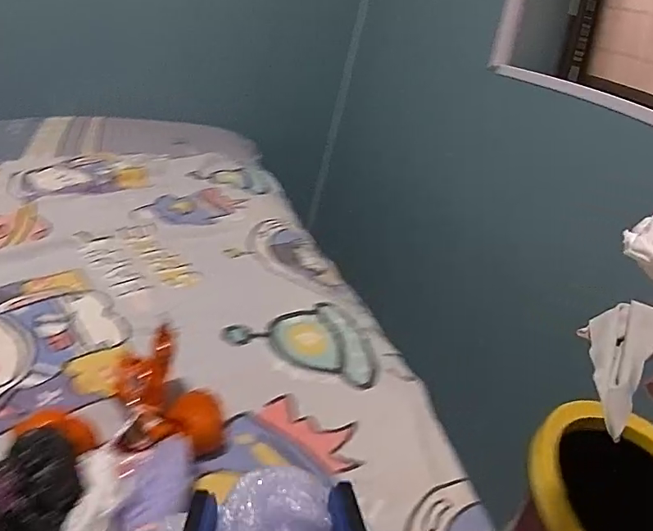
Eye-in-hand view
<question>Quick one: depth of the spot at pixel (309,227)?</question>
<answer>194.2 cm</answer>
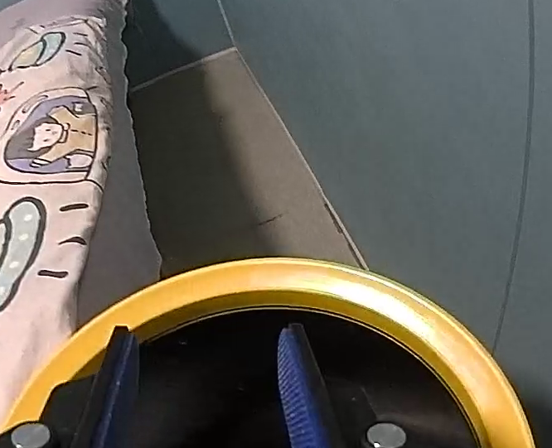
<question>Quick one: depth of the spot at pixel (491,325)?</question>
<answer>43.7 cm</answer>
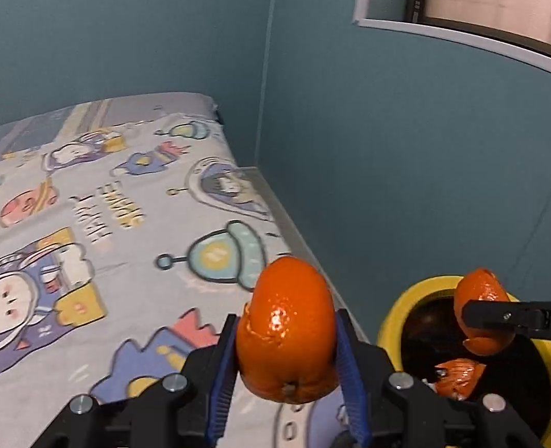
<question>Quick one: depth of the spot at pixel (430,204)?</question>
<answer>62.8 cm</answer>
